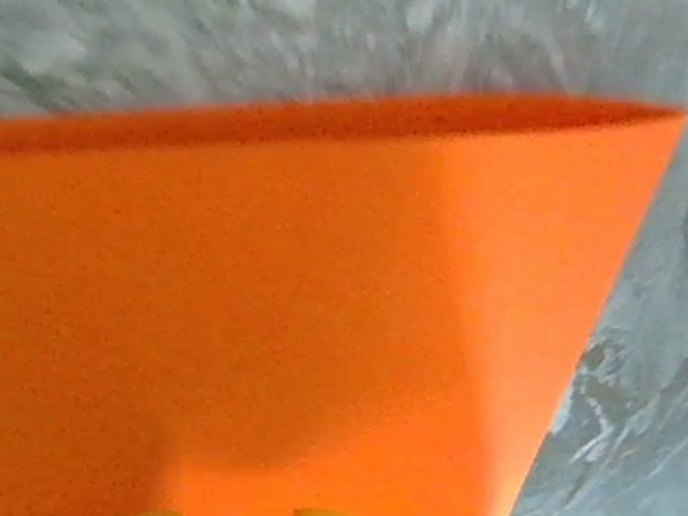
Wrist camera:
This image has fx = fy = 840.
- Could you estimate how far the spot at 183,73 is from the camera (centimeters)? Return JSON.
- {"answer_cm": 7.3}
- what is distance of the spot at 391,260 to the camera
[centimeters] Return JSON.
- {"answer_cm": 9.3}
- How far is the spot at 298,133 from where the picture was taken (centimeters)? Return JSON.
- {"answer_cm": 8.4}
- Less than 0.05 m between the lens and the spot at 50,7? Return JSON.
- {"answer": false}
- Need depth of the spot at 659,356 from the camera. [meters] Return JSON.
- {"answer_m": 0.154}
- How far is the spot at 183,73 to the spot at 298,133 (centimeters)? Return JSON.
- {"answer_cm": 1.5}
